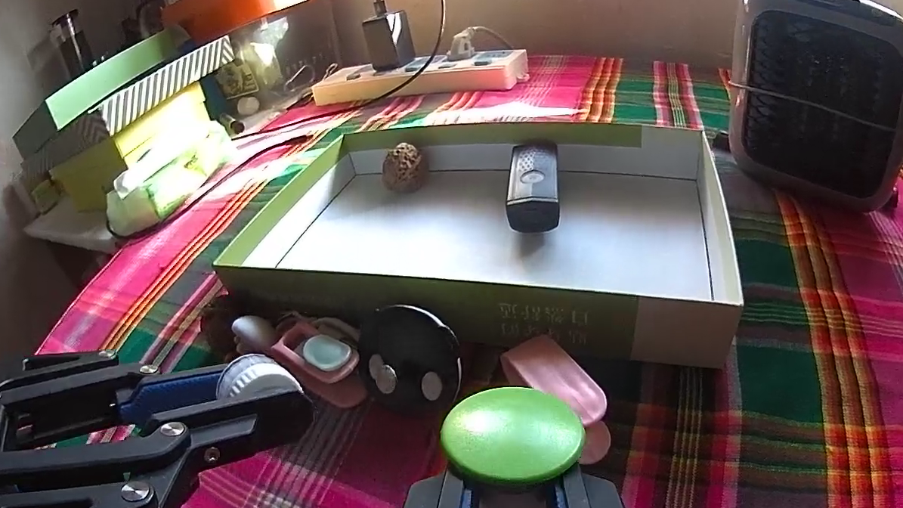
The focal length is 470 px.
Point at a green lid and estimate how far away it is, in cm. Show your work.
Location: (503, 436)
Edges: (443, 425), (582, 448)
Size in pixels = sqrt((582 - 443)**2 + (448 - 425)**2) = 141 px
Real size ~ 3.2 cm
Distance from the camera = focal length * real size / size in pixels = 470 * 3.2 / 141 = 10.7 cm
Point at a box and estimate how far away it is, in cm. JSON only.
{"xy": [633, 276], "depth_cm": 20.7}
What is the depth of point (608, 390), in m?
0.169
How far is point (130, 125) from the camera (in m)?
0.345
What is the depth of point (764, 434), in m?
0.145
